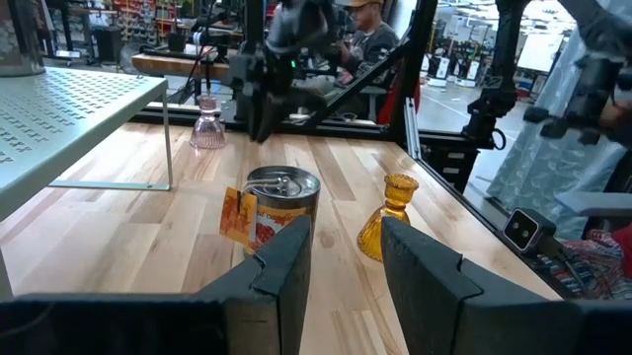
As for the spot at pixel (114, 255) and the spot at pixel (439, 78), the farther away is the spot at pixel (439, 78).
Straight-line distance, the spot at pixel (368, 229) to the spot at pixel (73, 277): 30.8 centimeters.
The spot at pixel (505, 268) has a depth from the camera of 38.7 centimeters.
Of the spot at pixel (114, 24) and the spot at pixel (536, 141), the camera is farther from the spot at pixel (114, 24).
